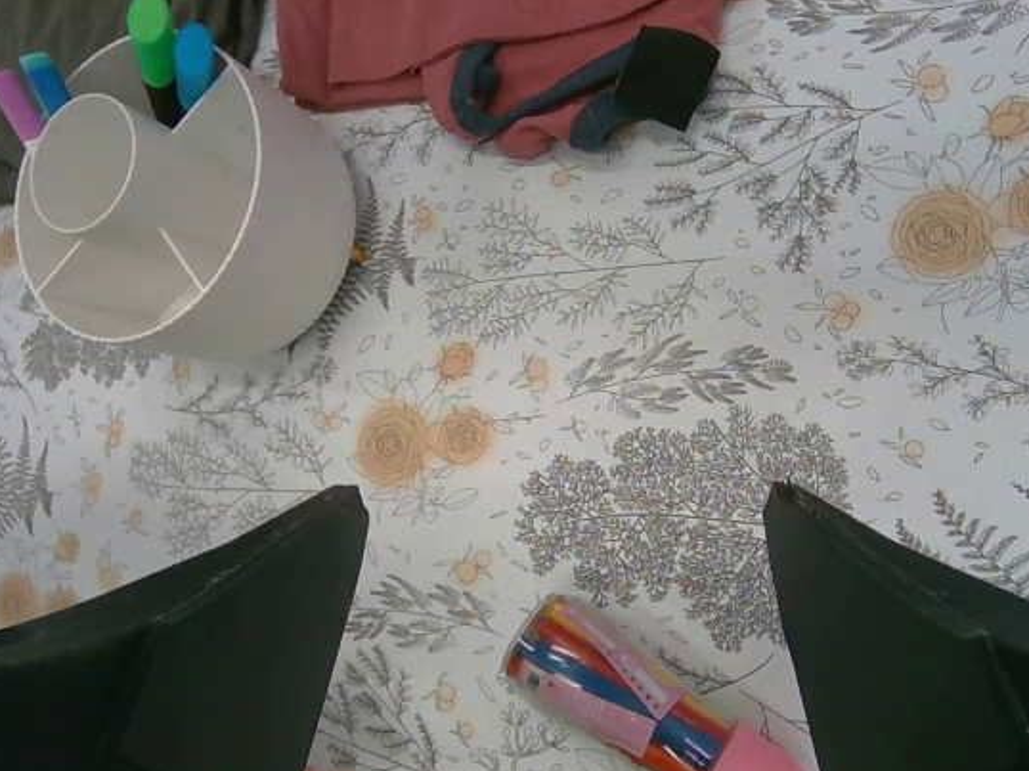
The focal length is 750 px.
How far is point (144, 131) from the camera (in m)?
0.318
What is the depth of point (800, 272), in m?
0.336
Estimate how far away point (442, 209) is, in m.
0.399
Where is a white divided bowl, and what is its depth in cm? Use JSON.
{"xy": [194, 242], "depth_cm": 34.6}
